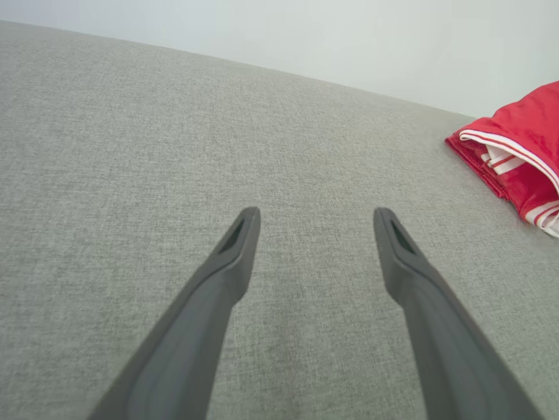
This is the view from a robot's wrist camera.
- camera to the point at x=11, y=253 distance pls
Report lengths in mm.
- About 126 millimeters from the camera.
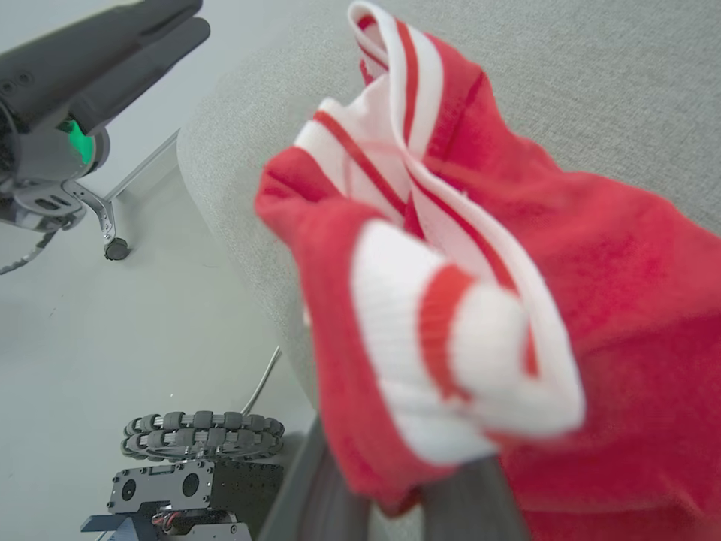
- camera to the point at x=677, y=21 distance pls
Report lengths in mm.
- About 171 millimeters from the camera.
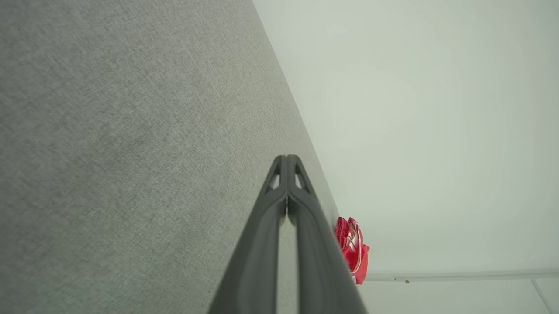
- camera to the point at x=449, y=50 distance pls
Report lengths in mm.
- About 483 millimeters from the camera.
